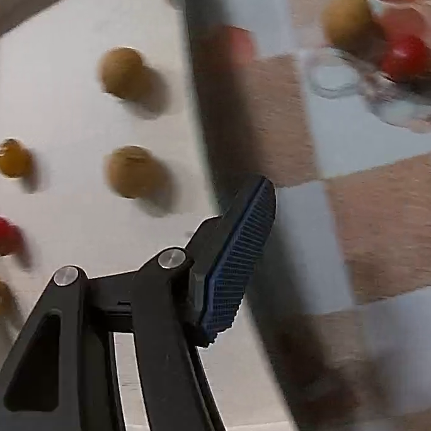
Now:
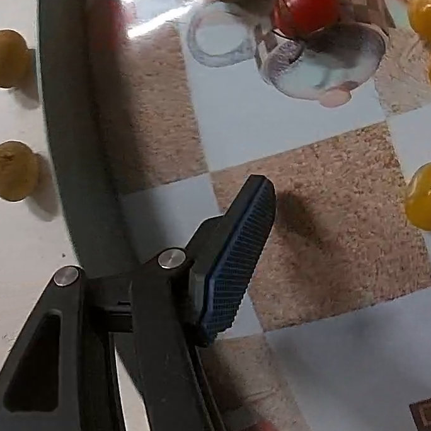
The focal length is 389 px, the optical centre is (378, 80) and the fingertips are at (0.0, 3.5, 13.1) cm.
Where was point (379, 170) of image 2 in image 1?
out of view
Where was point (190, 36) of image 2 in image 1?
[306, 72]
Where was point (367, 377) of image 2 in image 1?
out of view
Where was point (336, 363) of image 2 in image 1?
[409, 331]
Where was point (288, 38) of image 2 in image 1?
[393, 81]
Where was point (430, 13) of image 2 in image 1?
out of view
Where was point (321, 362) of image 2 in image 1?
[398, 331]
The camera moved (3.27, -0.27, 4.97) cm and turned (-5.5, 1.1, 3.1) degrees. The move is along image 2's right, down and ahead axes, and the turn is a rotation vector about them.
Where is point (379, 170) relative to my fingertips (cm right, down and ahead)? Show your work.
In image 1: out of view, so can't triangulate
Depth: about 13.0 cm
Right of the camera = (x - centre x) * depth / focal length = (379 - 378) * 13.0 / 389 = 0.0 cm
Down from the camera = (y - centre y) * depth / focal length = (170 - 80) * 13.0 / 389 = 3.0 cm
From the fingertips = (right, down, depth) - fingertips = (0.0, 3.0, 13.0) - (0.0, 3.5, 13.1) = (0.0, -0.5, -0.1) cm
Between the fingers? yes
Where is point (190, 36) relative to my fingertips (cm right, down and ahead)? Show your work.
In image 1: (306, 72)
Lens distortion: too large to triangulate
Depth: about 13.5 cm
Right of the camera: about -7.1 cm
Down from the camera: about -1.7 cm
From the fingertips = (right, down, depth) - fingertips = (-7.1, -1.7, 13.5) - (0.0, 3.5, 13.1) = (-7.1, -5.2, 0.4) cm
Between the fingers? no
